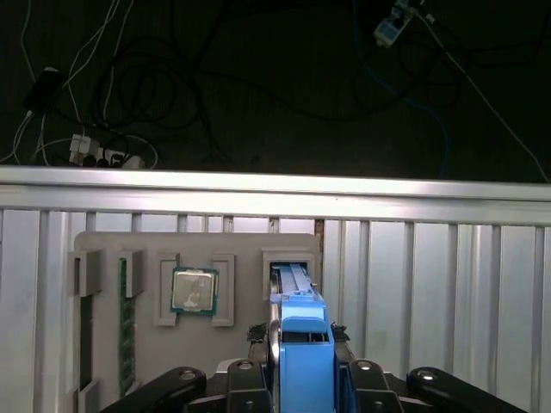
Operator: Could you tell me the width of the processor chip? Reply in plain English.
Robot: That'd be about 1.4 inches.
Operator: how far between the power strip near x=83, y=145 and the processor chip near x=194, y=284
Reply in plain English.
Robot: 38.3 inches or so.
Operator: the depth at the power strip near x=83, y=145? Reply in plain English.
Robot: Around 41.2 inches.
